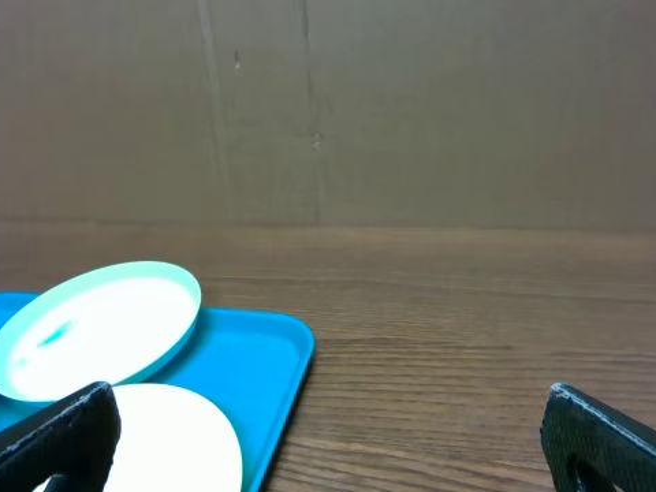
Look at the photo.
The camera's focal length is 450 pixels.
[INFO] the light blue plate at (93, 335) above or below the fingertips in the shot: Above.
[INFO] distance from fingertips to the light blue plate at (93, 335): 408 mm.
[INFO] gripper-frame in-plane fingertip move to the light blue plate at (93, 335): Left: 230 mm, then down: 188 mm.
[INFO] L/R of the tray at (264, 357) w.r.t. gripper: Left.
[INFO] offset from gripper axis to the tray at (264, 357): Left: 58 mm, then down: 181 mm.
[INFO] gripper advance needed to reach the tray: 241 mm.
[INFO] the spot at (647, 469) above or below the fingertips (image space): Below.
